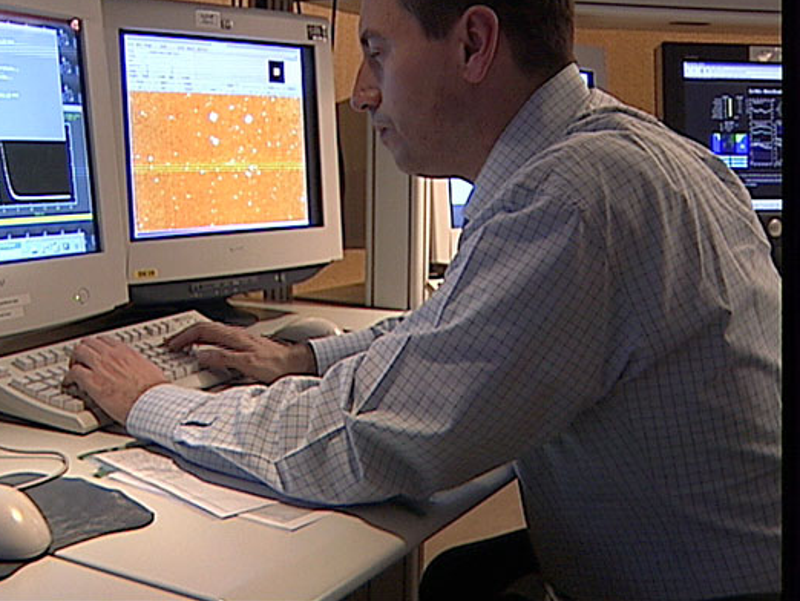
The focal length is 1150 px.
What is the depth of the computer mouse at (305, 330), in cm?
154.1
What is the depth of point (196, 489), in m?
0.963
